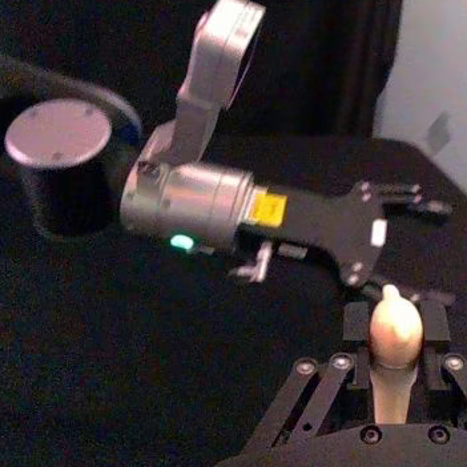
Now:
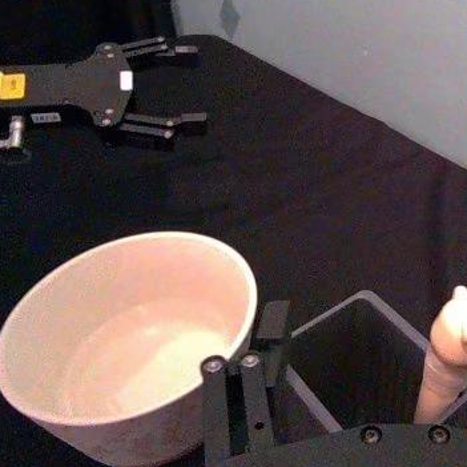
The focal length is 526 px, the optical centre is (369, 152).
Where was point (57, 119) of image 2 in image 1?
[302, 255]
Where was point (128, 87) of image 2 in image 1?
[379, 241]
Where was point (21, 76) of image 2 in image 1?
[282, 200]
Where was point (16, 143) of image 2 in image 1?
[262, 275]
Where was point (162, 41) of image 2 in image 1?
[415, 193]
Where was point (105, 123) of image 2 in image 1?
[352, 281]
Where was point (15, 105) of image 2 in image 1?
[270, 234]
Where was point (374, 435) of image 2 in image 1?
on the gripper
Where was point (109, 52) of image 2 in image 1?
[366, 192]
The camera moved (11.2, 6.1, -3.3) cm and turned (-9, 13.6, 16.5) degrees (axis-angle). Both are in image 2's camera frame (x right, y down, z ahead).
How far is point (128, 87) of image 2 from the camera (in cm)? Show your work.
Same point in image 1: (379, 241)
Lens distortion: small
With the camera's turn undone = (379, 241) rotated by (9, -13.6, -16.5) degrees = (268, 171)
Shift in x = 268 − 128 = 140 px
Pixels from centre = 268 − 369 = -101 px
Depth = (focal length × move right − pixels from centre × move ahead) ÷ shift = (526 × 11.2 − (-101) × (-3.3)) ÷ 140 = (5891.2 − 333.3) ÷ 140 = 5557.9 ÷ 140 = 39.7 cm
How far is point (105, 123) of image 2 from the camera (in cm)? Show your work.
Same point in image 1: (352, 281)
Lens distortion: small
With the camera's turn undone = (352, 281) rotated by (9, -13.6, -16.5) degrees = (254, 217)
Shift in x = 254 − 105 = 149 px
Pixels from centre = 254 − 369 = -115 px
Depth = (focal length × move right − pixels from centre × move ahead) ÷ shift = (526 × 11.2 − (-115) × (-3.3)) ÷ 149 = (5891.2 − 379.5) ÷ 149 = 5511.7 ÷ 149 = 37.0 cm
